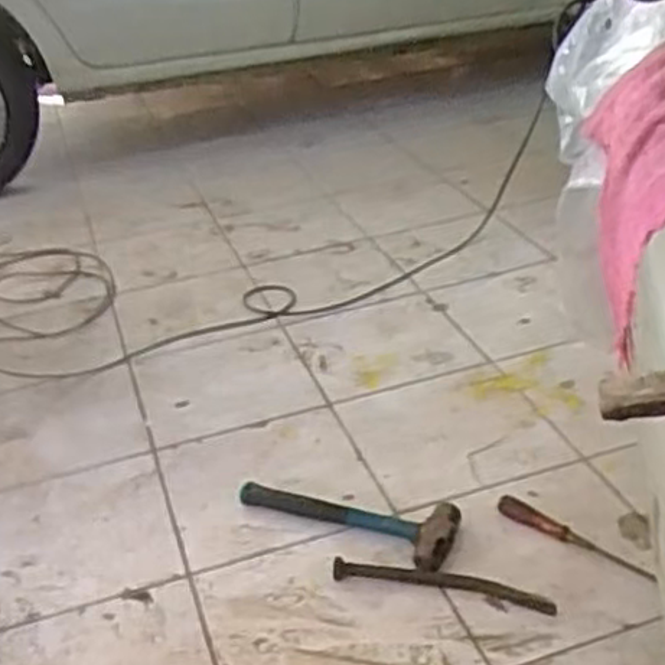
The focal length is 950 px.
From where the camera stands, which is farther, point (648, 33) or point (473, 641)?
point (473, 641)

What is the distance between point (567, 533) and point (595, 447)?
22.8cm

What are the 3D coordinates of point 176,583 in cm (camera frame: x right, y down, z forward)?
(-21.8, 35.1, 132.4)

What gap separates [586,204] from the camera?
3.370 feet

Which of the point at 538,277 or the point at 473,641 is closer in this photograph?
the point at 473,641

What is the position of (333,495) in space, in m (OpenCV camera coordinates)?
(0.002, 0.247, 1.442)

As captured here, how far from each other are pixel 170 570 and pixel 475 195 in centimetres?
162.8

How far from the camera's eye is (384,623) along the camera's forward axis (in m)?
1.226

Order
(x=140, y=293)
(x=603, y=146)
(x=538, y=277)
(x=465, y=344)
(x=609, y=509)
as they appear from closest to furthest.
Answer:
(x=603, y=146)
(x=609, y=509)
(x=465, y=344)
(x=538, y=277)
(x=140, y=293)

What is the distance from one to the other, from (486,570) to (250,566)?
32.9cm

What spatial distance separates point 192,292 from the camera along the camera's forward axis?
2257 mm

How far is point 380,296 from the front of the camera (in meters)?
2.036

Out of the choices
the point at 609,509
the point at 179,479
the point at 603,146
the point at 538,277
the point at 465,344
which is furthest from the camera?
the point at 538,277

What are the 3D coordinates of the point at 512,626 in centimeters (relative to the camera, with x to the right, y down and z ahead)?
(22.7, 37.2, 120.7)

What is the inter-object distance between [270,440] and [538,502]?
1.497 ft

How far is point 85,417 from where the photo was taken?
1.762m

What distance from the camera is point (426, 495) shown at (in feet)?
4.855

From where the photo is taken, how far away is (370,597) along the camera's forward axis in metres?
1.263

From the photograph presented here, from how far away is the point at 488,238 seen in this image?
2341mm

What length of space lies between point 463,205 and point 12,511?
56.94 inches

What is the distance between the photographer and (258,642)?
1213 millimetres

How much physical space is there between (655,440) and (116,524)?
32.72 inches
